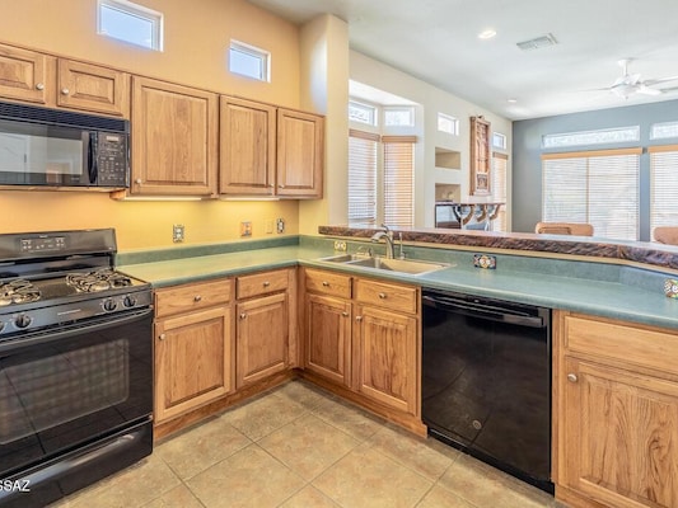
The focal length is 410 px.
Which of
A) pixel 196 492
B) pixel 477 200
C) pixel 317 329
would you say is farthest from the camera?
pixel 477 200

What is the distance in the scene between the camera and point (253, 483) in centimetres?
207

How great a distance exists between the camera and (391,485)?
206 centimetres

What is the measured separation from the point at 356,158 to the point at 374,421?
3.48m

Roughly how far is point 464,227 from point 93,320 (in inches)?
212

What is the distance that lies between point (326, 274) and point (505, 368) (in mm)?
1342

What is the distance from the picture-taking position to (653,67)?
17.6ft

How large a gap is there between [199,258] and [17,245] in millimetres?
1125

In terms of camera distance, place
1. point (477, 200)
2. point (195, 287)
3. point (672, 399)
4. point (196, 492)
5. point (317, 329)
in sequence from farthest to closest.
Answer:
point (477, 200), point (317, 329), point (195, 287), point (196, 492), point (672, 399)

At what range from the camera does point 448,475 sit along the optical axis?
7.03 feet

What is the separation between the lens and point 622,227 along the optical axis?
7518mm

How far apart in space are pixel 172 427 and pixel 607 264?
2.69 meters

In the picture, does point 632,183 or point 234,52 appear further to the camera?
point 632,183

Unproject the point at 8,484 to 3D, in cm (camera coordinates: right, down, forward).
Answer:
(-144, 101, 178)

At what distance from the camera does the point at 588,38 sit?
4.40 metres

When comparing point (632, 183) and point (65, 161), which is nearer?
point (65, 161)

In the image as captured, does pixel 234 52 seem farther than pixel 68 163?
Yes

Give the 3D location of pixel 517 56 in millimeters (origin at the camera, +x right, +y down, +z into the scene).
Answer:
(2111, -2346, 4917)

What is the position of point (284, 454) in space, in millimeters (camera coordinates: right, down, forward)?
(-308, 1126, 2310)

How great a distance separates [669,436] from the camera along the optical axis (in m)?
1.63

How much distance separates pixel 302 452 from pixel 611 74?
246 inches

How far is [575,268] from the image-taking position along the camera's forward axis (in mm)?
2377

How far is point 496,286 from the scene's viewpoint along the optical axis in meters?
2.17
